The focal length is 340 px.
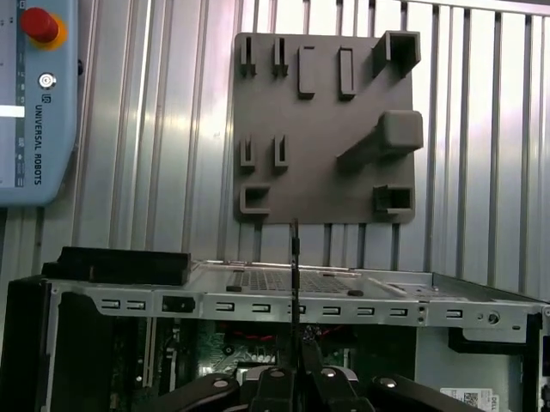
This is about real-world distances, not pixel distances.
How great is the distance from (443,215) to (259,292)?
272 mm

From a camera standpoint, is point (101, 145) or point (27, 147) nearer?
point (27, 147)

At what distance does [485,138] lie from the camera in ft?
1.318

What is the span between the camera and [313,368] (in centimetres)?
11.8

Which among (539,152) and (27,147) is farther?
(539,152)

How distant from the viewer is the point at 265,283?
25.6cm

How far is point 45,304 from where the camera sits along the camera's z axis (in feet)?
0.666

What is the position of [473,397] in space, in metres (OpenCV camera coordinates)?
(0.138, 0.130, 0.233)

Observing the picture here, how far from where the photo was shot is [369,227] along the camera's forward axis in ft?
1.273

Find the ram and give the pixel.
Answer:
(295, 267)

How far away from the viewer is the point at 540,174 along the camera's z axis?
404 millimetres

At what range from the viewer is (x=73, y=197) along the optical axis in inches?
14.37

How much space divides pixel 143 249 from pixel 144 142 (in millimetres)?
118

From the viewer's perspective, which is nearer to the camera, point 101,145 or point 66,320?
point 66,320

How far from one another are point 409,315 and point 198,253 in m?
0.231

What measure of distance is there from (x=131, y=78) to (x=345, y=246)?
30.6cm

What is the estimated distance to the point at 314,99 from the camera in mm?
385

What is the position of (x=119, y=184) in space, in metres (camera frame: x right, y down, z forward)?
(-0.169, -0.028, 0.370)

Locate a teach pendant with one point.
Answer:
[35, 102]
